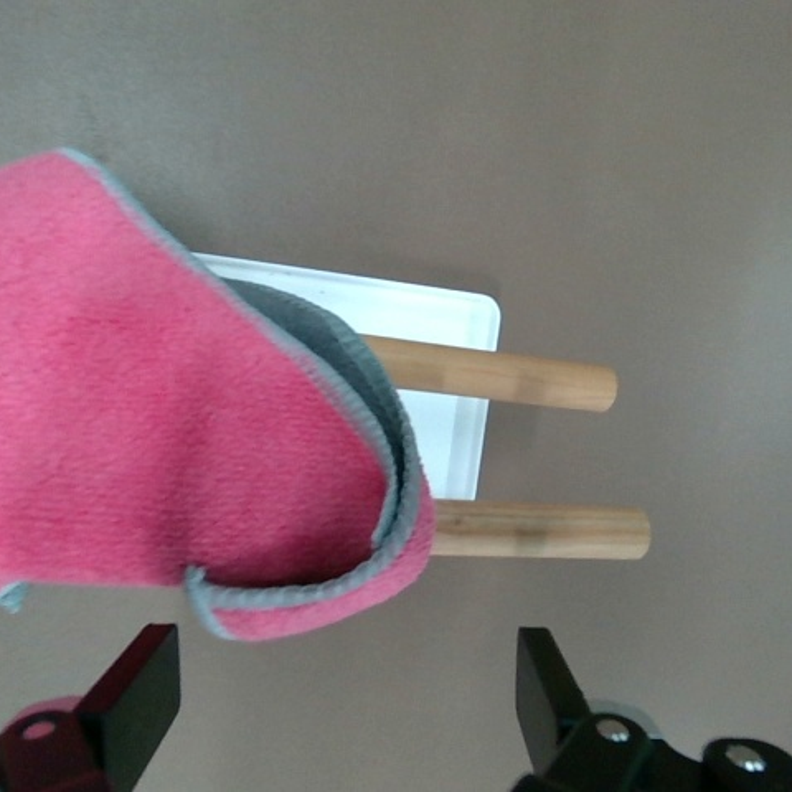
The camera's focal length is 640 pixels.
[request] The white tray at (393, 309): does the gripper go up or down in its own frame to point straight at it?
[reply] up
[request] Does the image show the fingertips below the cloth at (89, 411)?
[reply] yes
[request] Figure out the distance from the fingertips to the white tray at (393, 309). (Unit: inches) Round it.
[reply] 6
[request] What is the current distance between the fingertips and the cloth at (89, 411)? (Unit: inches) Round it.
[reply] 3
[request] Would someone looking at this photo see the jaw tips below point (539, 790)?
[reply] no
